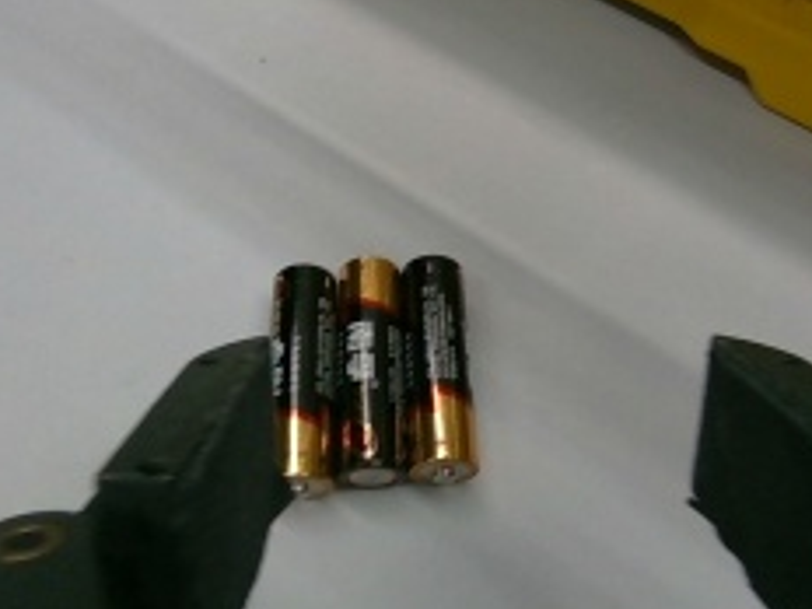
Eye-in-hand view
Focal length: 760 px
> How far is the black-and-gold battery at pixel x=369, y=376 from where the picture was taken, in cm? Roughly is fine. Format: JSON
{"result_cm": 16}
